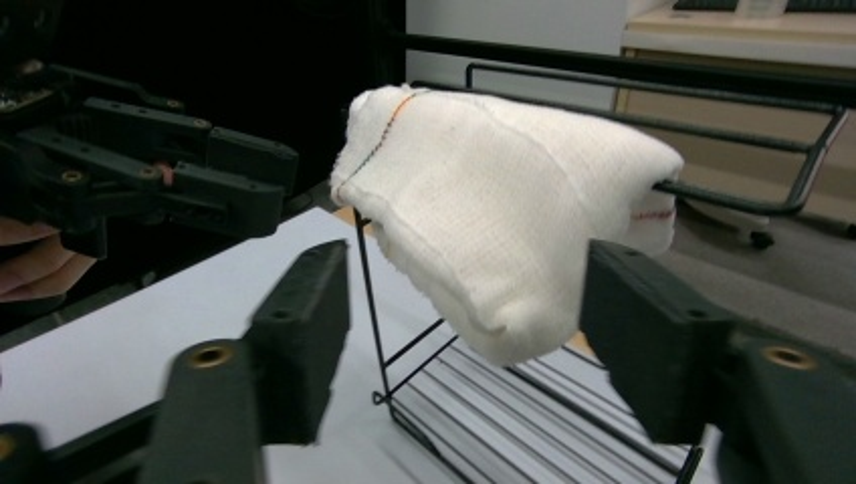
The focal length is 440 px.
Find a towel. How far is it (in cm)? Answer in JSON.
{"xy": [505, 230], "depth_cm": 14.0}
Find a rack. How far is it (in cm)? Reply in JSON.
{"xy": [564, 402], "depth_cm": 37.3}
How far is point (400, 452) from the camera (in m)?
0.345
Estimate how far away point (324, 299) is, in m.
0.080
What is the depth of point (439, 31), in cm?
157.8
